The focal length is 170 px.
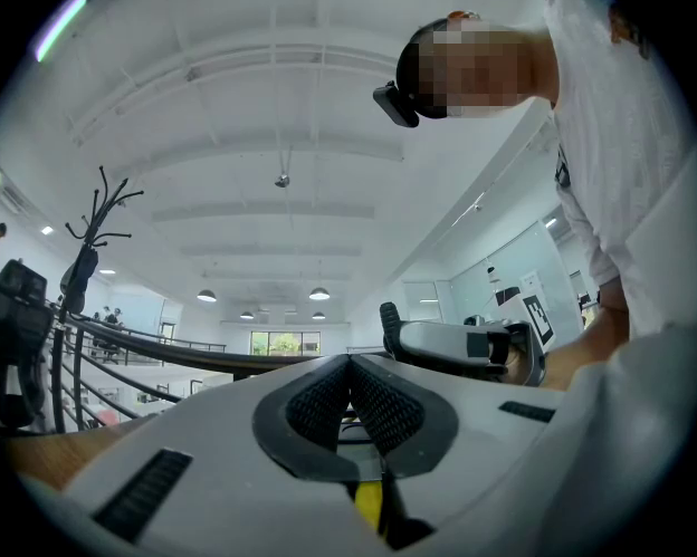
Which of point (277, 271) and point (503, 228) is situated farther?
point (277, 271)

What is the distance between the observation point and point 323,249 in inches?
204.50

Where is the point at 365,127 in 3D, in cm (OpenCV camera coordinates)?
(27.2, -236.2, 210.3)

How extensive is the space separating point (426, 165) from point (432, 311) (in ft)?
11.72

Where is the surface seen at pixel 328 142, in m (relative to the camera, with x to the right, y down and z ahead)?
(-0.319, -2.225, 2.293)

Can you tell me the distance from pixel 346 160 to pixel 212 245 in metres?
4.53

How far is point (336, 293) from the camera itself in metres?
7.25

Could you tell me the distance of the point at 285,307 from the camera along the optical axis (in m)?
7.26

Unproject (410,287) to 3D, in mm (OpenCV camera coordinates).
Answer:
(1681, 246, 4424)

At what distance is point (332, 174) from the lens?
292.9 cm

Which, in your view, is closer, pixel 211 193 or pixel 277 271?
pixel 211 193

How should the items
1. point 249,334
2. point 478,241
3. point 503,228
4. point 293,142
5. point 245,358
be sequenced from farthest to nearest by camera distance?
point 249,334, point 478,241, point 503,228, point 293,142, point 245,358

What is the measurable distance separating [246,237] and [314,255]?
6.778ft

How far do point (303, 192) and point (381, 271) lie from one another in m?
2.48

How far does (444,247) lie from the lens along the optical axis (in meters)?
4.38

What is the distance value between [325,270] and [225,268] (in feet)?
11.72

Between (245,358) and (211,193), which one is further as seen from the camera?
(211,193)

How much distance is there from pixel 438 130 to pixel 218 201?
4396 mm

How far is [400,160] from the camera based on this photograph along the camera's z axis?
101.08 inches

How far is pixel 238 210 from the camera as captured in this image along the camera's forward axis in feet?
11.21

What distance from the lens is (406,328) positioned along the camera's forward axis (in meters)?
0.14

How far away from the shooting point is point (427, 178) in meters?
2.04

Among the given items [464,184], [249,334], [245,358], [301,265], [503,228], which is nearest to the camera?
[245,358]
